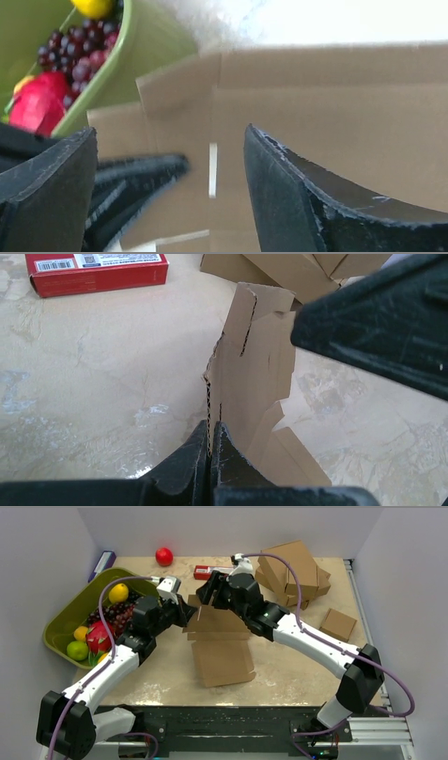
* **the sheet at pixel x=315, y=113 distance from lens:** 7.5 in.
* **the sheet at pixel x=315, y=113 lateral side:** Right.
